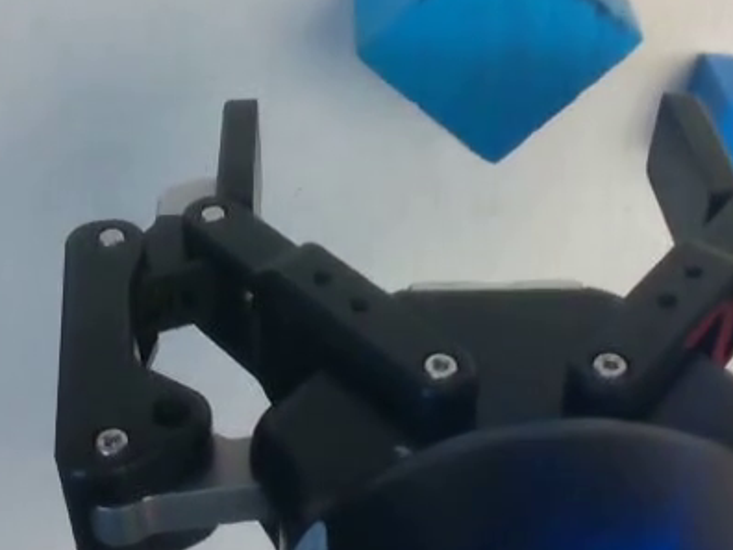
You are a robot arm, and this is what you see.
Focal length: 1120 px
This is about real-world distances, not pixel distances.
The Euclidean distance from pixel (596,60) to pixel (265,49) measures 0.10 m.
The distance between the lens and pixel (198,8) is 0.32 m.
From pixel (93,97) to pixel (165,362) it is 0.11 m.
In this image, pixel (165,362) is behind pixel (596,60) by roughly 0.13 m.
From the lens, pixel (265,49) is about 0.33 m away.
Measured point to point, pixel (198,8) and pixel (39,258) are 0.11 m apart.
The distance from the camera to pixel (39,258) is 0.37 m.
